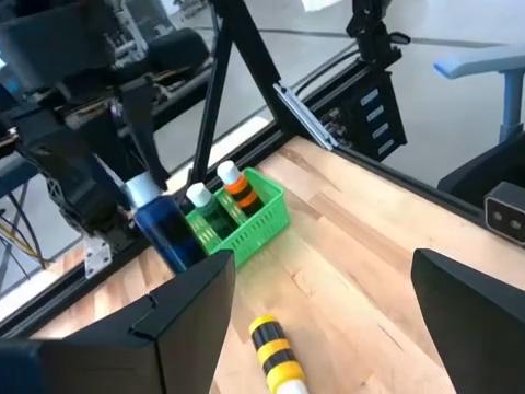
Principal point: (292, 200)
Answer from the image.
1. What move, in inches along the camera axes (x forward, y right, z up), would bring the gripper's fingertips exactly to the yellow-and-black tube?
(8.2, -0.7, -5.4)
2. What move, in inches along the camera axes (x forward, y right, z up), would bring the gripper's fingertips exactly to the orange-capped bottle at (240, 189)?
(15.5, -3.3, 1.3)
